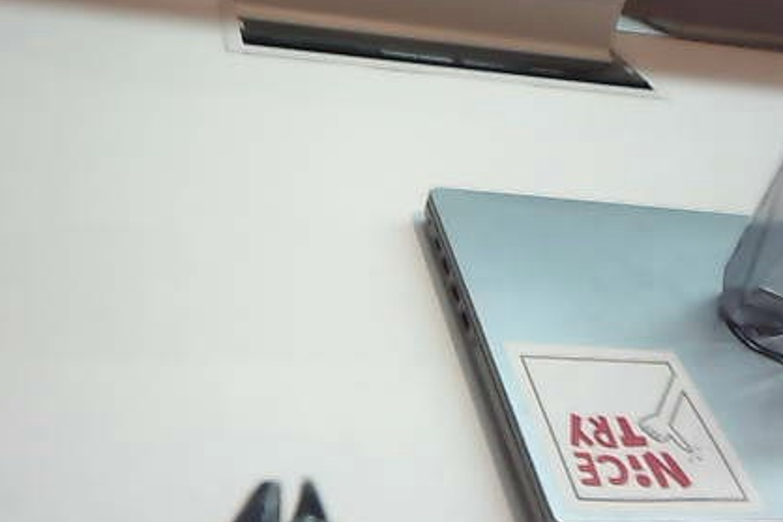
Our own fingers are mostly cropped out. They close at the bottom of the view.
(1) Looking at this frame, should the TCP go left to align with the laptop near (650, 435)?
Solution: no
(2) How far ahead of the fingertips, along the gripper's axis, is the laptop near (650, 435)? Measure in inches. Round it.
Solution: 8 inches
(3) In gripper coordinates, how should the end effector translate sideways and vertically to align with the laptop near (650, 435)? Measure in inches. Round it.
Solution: 5 inches right; 8 inches down
